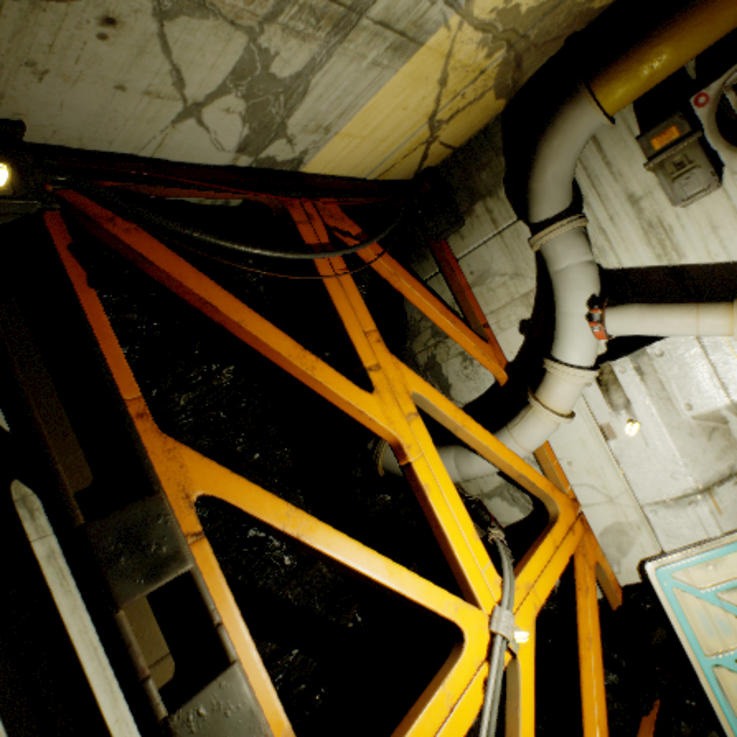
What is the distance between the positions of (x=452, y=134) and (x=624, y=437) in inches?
154

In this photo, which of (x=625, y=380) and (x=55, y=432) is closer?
(x=55, y=432)

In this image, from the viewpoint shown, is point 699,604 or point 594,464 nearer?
point 699,604

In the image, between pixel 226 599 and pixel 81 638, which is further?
pixel 81 638

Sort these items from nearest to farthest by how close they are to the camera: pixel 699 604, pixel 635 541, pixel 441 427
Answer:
1. pixel 699 604
2. pixel 635 541
3. pixel 441 427

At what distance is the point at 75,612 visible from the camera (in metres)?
3.46

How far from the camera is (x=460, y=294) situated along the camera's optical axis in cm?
668

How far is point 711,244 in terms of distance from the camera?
501 cm

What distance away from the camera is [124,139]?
378 centimetres

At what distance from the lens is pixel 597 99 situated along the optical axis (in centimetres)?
477

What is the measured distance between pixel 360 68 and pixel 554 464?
4.90 meters

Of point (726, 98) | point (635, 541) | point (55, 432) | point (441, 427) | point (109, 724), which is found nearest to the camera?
point (55, 432)

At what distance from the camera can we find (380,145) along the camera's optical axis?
18.0 ft

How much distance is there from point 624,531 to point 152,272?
231 inches

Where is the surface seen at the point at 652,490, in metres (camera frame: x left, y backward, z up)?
(-3.08, -5.52, -1.31)

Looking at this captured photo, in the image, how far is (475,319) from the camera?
6630 millimetres

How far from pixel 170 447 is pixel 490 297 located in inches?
178

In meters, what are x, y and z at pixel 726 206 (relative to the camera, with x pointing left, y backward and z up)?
(-3.50, -4.86, 1.58)

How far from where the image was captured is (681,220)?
5.12 meters

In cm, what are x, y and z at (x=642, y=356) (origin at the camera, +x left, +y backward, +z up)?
(-289, -535, 12)

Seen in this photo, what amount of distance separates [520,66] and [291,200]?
2708 millimetres

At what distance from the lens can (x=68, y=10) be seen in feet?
8.91

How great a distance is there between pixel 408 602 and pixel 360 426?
279cm
